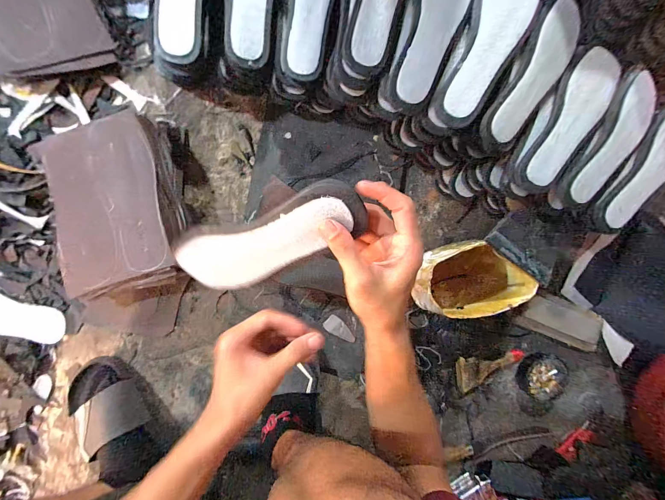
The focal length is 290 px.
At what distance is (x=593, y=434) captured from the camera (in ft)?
2.162

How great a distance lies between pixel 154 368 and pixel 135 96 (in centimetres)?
49.7

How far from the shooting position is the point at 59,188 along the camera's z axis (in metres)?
0.474

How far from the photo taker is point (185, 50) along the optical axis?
42.1 cm

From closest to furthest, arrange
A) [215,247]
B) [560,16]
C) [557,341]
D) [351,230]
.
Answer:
1. [351,230]
2. [215,247]
3. [560,16]
4. [557,341]

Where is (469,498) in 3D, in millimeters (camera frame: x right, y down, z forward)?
(269, 487, 573)

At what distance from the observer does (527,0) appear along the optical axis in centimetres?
40.5

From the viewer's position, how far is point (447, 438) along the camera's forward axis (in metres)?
0.609

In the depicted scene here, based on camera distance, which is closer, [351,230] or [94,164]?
[351,230]

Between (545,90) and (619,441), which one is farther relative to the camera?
(619,441)

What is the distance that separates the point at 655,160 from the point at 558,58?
9.06 inches

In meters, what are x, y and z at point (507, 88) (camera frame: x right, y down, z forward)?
(0.254, -0.233, 0.422)

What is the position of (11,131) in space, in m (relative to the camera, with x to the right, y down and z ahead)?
(-0.575, -0.213, 0.522)

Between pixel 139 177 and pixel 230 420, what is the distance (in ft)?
1.281

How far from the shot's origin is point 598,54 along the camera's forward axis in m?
0.442

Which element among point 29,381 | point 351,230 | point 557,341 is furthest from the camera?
point 557,341

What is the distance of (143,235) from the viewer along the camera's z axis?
1.491 feet

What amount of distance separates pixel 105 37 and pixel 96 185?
0.933 ft

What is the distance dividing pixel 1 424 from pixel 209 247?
0.603 meters

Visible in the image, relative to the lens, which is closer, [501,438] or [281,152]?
[281,152]

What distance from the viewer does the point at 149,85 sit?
1.742ft

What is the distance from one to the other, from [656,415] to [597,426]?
13.1 cm

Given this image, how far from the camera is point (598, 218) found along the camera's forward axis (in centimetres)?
47.1
